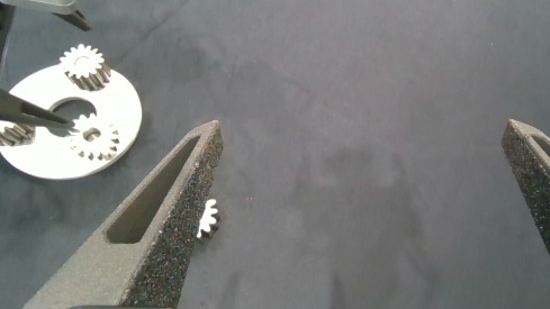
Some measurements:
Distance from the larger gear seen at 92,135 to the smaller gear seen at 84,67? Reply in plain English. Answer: About 7.2 cm apart.
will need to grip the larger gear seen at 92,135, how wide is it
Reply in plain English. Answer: Maybe 4.8 cm.
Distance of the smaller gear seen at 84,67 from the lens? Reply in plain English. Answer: Close to 38.6 cm.
